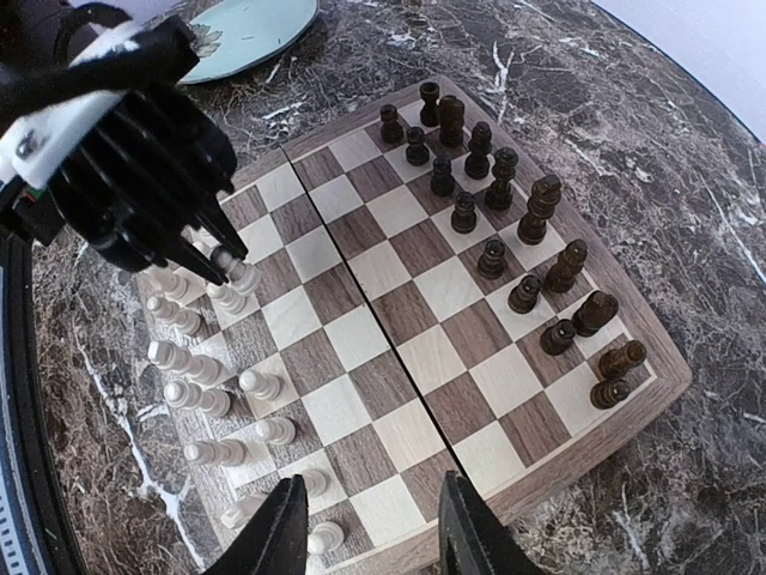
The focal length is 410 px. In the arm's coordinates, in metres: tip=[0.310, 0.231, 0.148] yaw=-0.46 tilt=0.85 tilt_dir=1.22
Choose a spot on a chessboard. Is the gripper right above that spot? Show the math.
Chessboard: pixel (408, 365)
Going straight down, the gripper lands at: (403, 474)
Error right in the image: about 0.004 m
Error up in the image: about 0.058 m
Image right, in the arm's axes = (cos(yaw), sin(yaw)) = (cos(-0.46), sin(-0.46)) = (0.896, -0.444)
Image up, in the arm's axes = (-sin(yaw), cos(yaw)) = (0.444, 0.896)
Move = error right * image right + error up * image up = 0.004 * (0.896, -0.444) + 0.058 * (0.444, 0.896) = (0.029, 0.050) m
Goal = tip + move = (0.310, 0.231) + (0.029, 0.050) = (0.339, 0.281) m
Length of the move = sqrt(0.029^2 + 0.050^2) = 0.058 m
Lined up (within 0.02 m)? 0.058 >= 0.02, so no
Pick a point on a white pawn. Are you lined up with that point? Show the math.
White pawn: pixel (265, 386)
Going straight down, the gripper lands at: (403, 474)
Error right in the image: about -0.073 m
Error up in the image: about 0.045 m
Image right, in the arm's axes = (cos(yaw), sin(yaw)) = (cos(-0.46), sin(-0.46)) = (0.896, -0.444)
Image up, in the arm's axes = (-sin(yaw), cos(yaw)) = (0.444, 0.896)
Move = error right * image right + error up * image up = -0.073 * (0.896, -0.444) + 0.045 * (0.444, 0.896) = (-0.045, 0.073) m
Goal = tip + move = (0.310, 0.231) + (-0.045, 0.073) = (0.265, 0.304) m
Length of the move = sqrt((-0.045)^2 + 0.073^2) = 0.086 m
Lined up (within 0.02 m)? 0.086 >= 0.02, so no
